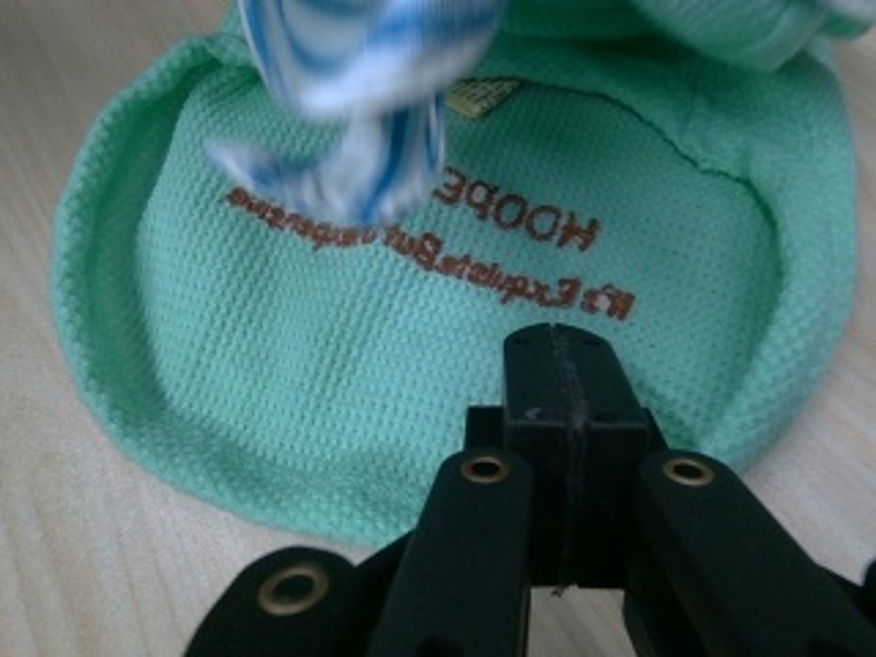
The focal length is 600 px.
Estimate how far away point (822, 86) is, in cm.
13.4
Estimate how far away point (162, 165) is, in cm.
14.5
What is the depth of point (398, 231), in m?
0.132
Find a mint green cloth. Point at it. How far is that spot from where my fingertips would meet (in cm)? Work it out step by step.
Where the fingertips would meet: pixel (538, 363), depth ≈ 11.2 cm
Mint green cloth: pixel (280, 340), depth ≈ 12.8 cm
Forward = object depth - fingertip depth = 12.8 - 11.2 = 1.6 cm
Right of the fingertips ≈ -5.4 cm
Down from the fingertips ≈ -0.4 cm
Total distance = √(forward² + right² + down²) = √(1.6² + (-5.4)² + (-0.4)²) = 5.6 cm
